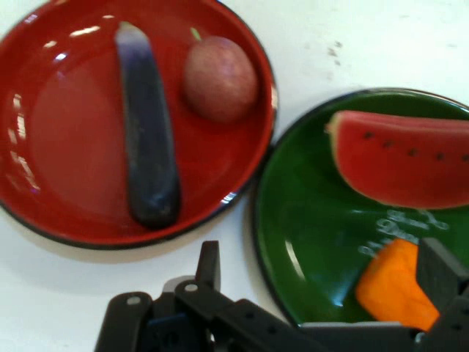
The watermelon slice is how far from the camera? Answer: 299 mm.
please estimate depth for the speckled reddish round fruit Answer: 332 mm.
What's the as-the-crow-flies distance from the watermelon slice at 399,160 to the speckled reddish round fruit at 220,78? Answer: 140 mm.
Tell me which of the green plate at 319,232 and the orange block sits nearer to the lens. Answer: The orange block.
